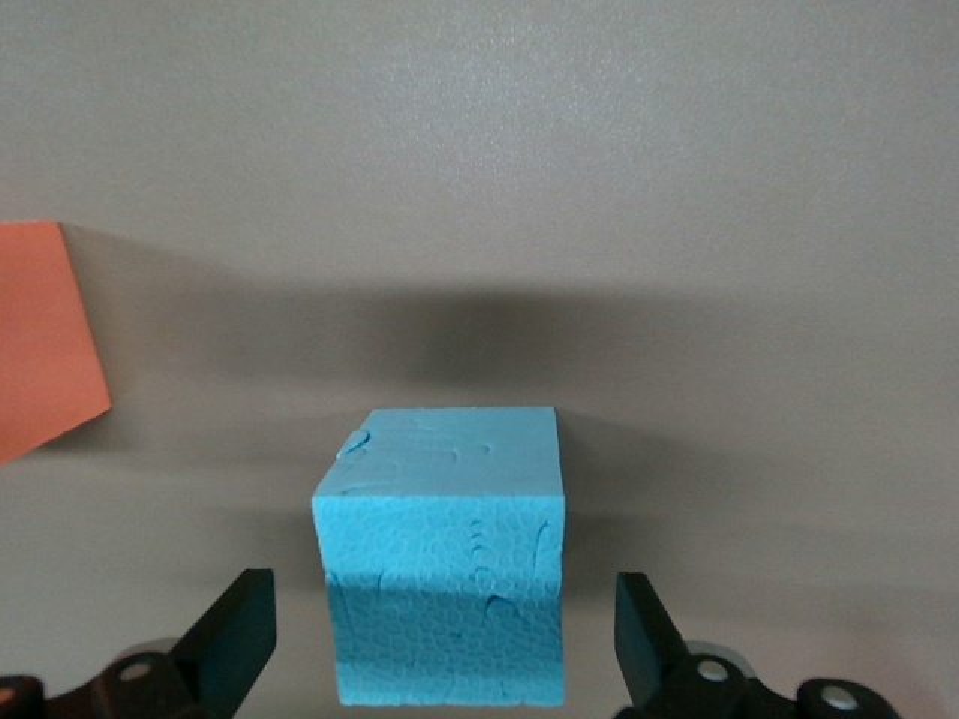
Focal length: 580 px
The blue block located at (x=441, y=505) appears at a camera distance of 5 inches.
